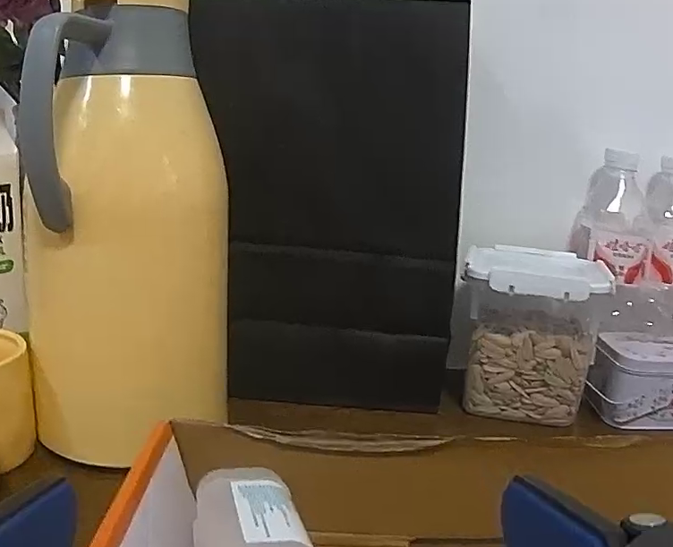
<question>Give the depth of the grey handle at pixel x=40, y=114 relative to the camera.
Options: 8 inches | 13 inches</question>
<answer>13 inches</answer>
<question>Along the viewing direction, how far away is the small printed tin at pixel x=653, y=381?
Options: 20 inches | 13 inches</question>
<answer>20 inches</answer>
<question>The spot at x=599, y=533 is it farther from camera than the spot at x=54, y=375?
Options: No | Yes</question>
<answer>No</answer>
